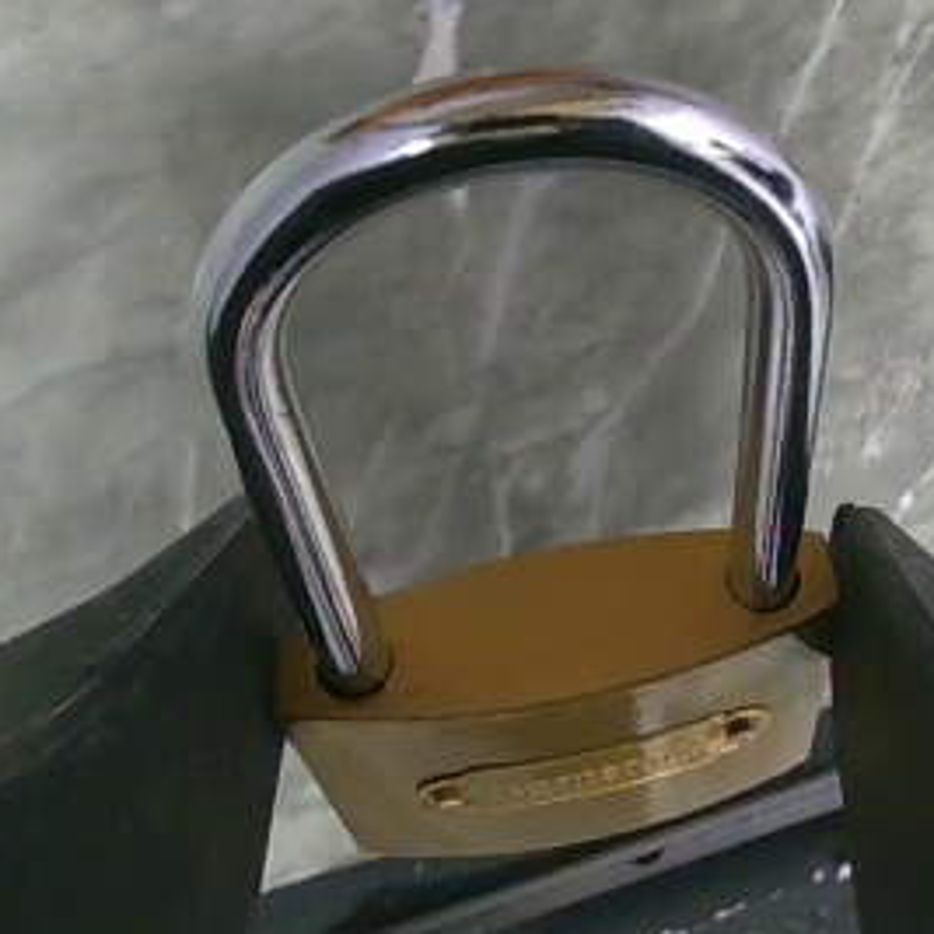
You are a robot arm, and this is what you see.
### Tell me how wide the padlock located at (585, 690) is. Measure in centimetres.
5 cm.

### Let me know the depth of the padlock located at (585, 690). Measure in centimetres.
12 cm.

